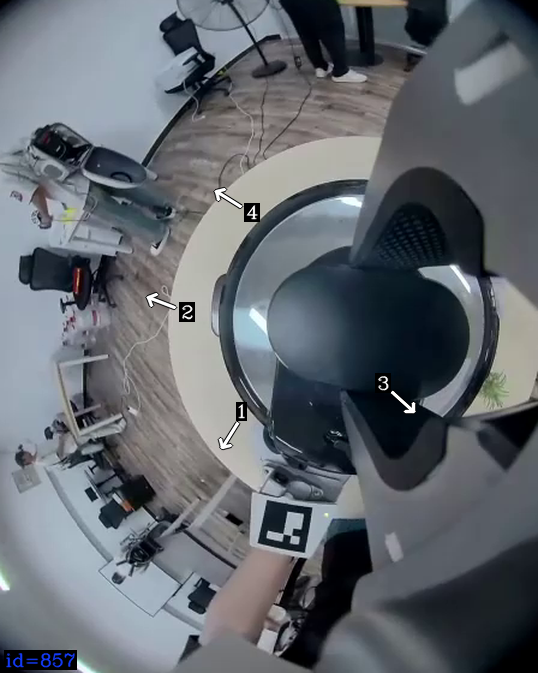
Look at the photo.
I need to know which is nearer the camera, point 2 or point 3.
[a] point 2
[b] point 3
b
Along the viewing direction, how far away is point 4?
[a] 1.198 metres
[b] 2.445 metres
a
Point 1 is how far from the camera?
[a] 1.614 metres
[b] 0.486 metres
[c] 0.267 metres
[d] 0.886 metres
b
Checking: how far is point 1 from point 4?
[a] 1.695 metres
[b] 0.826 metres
a
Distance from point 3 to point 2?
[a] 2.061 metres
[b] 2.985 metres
a
